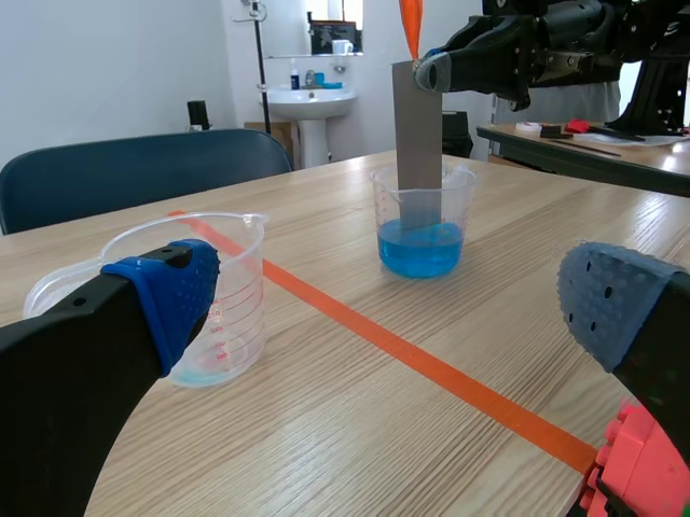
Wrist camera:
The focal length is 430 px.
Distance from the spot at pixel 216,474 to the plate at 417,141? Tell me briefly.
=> Roughly 290 millimetres in a straight line.
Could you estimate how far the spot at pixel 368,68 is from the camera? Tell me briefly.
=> 2473 millimetres.
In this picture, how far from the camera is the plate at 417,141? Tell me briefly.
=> 363 millimetres or so.
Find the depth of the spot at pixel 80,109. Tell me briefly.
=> Around 2122 millimetres.
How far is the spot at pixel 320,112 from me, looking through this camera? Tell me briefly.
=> I'd say 2381 millimetres.
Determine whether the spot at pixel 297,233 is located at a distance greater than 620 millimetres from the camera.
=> Nope
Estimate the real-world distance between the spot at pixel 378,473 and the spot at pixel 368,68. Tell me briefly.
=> They're about 2597 millimetres apart.
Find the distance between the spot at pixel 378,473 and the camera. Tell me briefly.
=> About 205 millimetres.
